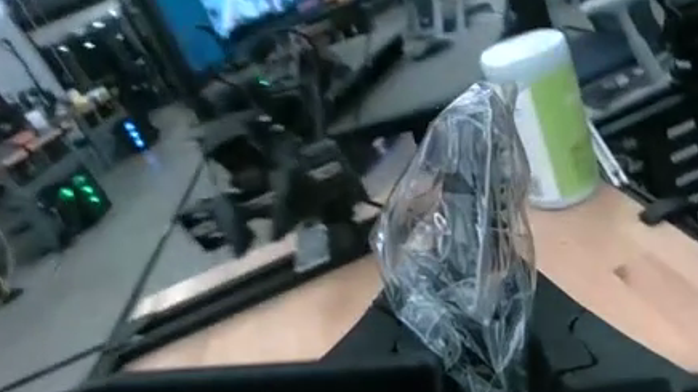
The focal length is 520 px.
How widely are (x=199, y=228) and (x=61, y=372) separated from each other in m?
2.705

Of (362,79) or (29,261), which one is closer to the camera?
(362,79)

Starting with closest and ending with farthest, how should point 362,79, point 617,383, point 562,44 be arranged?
point 617,383, point 562,44, point 362,79

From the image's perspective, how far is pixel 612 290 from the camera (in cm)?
49.2

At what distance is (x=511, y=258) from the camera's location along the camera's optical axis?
78mm

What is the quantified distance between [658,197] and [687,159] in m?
0.073

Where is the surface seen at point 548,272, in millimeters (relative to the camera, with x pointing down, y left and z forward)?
(86, -221, 556)

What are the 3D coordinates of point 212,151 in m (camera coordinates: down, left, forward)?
(-0.045, 0.132, 0.530)

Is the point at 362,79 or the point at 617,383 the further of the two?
the point at 362,79

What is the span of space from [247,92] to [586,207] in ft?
1.414

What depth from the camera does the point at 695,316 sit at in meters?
0.421

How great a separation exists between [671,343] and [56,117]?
6100 mm

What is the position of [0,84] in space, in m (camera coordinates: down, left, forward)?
(-1.066, 3.247, 5.271)

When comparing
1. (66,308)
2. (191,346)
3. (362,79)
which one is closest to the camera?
(191,346)

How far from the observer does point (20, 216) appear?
4777mm

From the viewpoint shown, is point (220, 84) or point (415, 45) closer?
point (220, 84)

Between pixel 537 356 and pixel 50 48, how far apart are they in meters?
6.419

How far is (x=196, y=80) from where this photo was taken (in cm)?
123.2

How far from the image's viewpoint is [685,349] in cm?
40.0

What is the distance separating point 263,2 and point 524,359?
1.485 meters

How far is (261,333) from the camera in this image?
0.704 meters

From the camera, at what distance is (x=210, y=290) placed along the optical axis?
85.0 cm

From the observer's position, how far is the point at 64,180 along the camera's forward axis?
4.949 m
